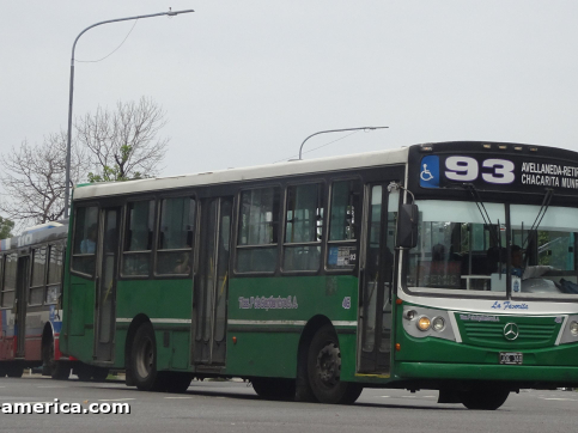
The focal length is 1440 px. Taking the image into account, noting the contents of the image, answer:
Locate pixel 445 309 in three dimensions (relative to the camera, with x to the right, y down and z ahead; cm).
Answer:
(169, 100, 1551)

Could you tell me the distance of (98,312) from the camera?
868 inches

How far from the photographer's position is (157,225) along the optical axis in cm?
2081

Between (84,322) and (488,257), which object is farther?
(84,322)

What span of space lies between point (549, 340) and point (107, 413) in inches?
201

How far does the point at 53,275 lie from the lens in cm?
2913

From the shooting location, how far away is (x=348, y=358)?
53.6ft

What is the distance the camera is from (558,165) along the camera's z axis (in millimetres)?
16456

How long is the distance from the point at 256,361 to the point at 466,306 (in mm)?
3715

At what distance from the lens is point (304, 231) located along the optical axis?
17485mm

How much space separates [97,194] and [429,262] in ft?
27.4

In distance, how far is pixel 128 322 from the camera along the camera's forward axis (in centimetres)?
2115

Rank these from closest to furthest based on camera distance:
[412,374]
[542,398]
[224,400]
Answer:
[412,374] < [224,400] < [542,398]

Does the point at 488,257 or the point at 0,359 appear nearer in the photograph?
the point at 488,257

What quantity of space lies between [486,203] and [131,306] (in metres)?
6.98

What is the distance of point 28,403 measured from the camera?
15.6m

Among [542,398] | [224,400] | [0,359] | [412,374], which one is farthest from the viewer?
[0,359]

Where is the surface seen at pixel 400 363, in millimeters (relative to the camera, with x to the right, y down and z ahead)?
(1201, 1583, 15560)

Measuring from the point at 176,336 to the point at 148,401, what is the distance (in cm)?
301

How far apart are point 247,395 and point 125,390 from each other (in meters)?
1.86

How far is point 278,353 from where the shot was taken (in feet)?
58.6

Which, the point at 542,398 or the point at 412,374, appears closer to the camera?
the point at 412,374

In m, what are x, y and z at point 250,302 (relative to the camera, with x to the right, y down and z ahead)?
(-0.49, 1.09, 18.44)
